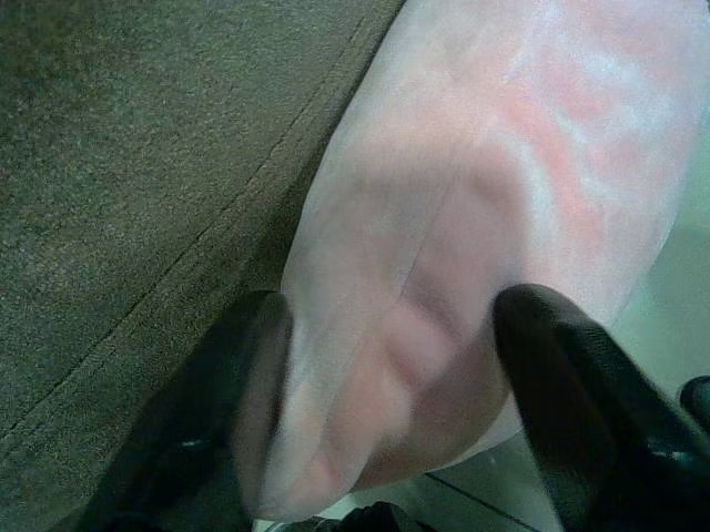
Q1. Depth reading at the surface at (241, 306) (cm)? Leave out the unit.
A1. 9.4

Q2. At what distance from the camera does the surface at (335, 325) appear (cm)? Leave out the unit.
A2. 9.8

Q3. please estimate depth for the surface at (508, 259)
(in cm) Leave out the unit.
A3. 10.2

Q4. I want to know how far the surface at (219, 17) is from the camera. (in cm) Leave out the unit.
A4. 9.6

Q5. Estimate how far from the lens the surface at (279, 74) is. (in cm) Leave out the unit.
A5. 11.1

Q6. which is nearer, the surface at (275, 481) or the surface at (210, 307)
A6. surface at (275, 481)

